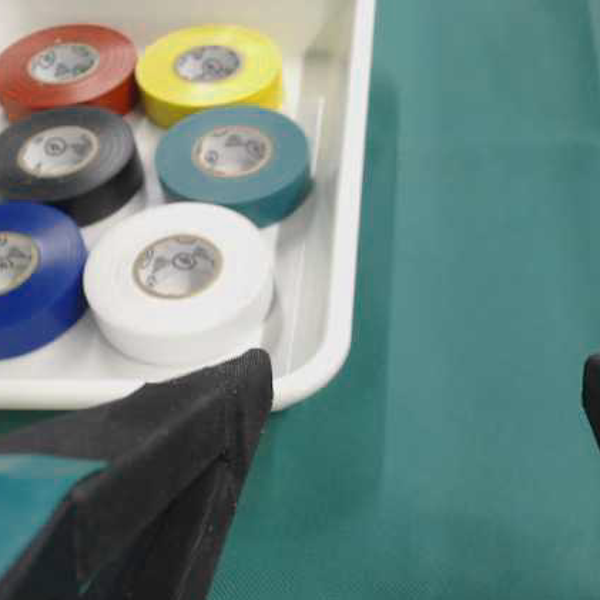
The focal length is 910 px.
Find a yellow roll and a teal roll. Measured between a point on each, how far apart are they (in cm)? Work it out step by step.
Yellow roll: pixel (214, 64), depth ≈ 47.8 cm
Teal roll: pixel (237, 157), depth ≈ 45.0 cm
Gap across the image ≈ 5.7 cm
Depth gap = 47.8 - 45.0 = 2.8 cm
Distance = √(gap across the image² + depth gap²) = √(5.7² + 2.8²) = 6.4 cm
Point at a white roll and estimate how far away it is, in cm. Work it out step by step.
Pixel: (180, 277)
Opposite edges: (84, 284), (272, 284)
Span in the image = 272 - 84 = 188 px
Actual span ≈ 7.7 cm
Depth = focal length · actual span / span in the image = 910 · 7.7 / 188 = 37.3 cm
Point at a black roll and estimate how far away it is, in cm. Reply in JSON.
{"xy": [69, 157], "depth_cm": 45.1}
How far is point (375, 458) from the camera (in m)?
0.344
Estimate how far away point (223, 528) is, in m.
0.145
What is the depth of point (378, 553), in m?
0.319
